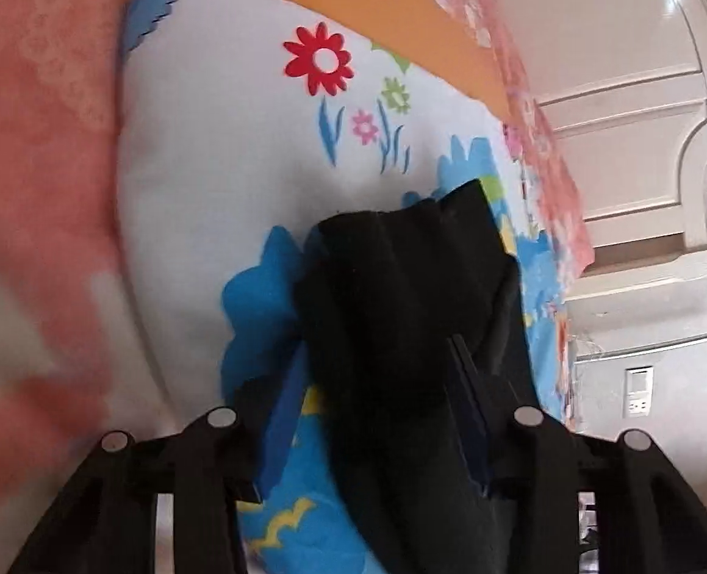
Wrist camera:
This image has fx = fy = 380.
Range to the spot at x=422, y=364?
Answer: 0.125 m.
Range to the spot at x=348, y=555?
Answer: 0.120 m.
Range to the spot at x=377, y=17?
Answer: 0.185 m.
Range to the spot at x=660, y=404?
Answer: 0.817 m.
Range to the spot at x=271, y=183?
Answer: 0.116 m.
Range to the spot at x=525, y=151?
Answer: 0.556 m.
